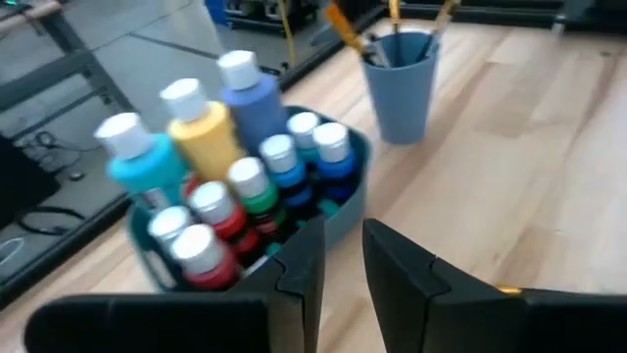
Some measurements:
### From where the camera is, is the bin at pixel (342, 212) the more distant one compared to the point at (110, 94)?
no

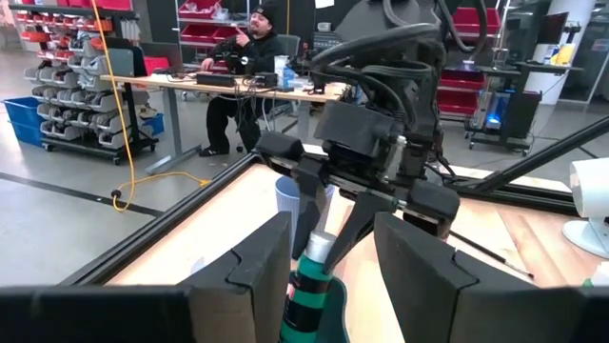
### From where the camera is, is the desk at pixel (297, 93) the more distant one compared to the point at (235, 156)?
no

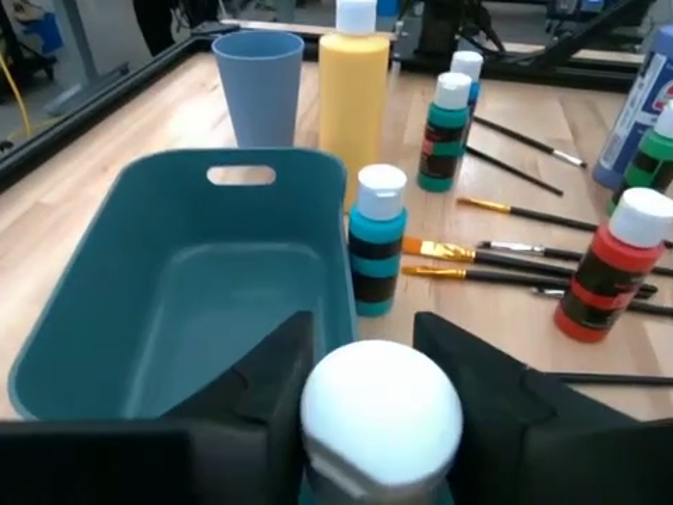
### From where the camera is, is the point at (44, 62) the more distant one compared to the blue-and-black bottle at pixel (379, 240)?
yes

